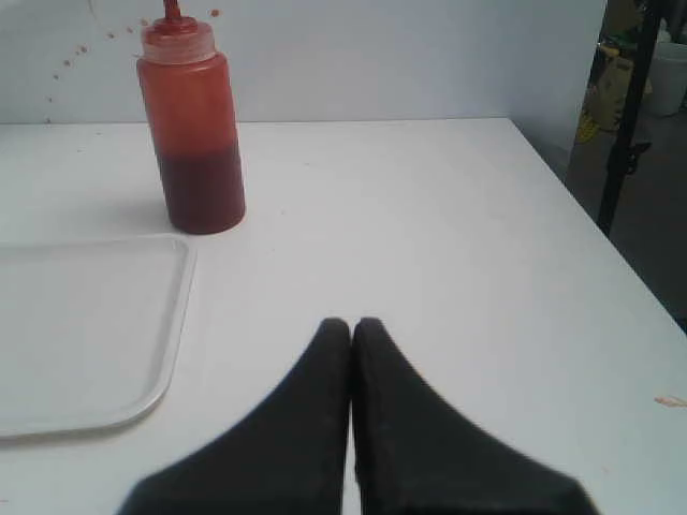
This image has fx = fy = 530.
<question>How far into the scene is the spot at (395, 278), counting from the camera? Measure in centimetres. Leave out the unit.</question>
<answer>42.5</answer>
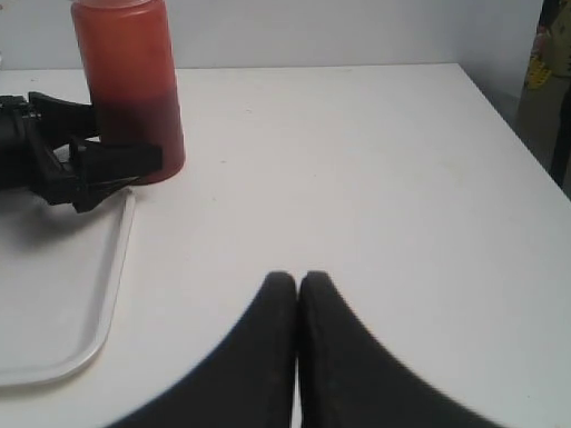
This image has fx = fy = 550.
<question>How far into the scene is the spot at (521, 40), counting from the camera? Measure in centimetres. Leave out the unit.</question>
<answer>68.0</answer>
